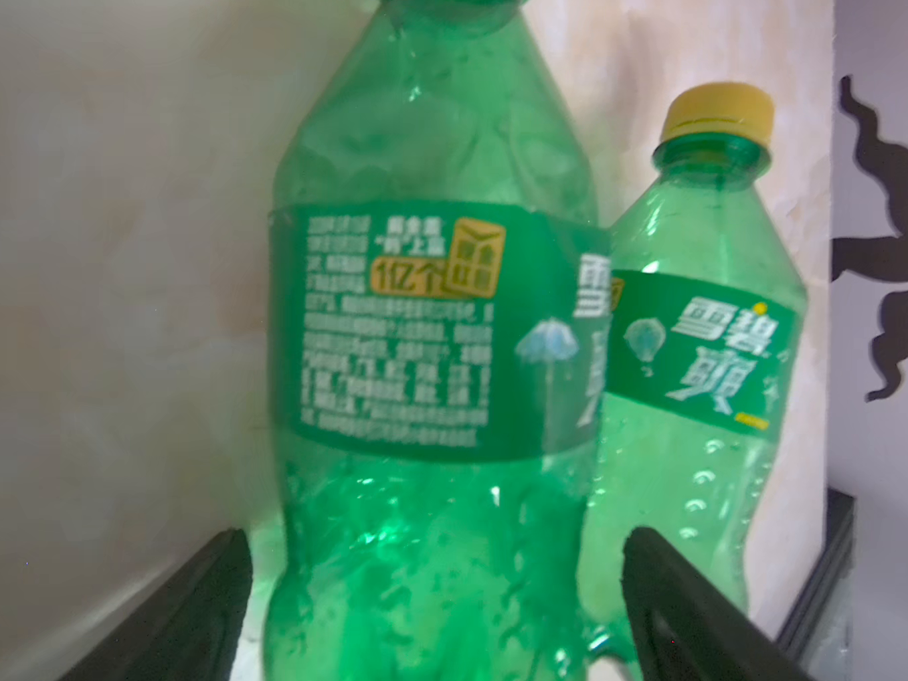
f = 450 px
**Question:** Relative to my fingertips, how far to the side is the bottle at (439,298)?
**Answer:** 0.2 cm right

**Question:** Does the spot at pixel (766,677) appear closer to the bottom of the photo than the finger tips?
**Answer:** yes

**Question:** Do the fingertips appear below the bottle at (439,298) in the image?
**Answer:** yes

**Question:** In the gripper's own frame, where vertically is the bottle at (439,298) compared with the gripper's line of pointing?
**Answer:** 6.2 cm up

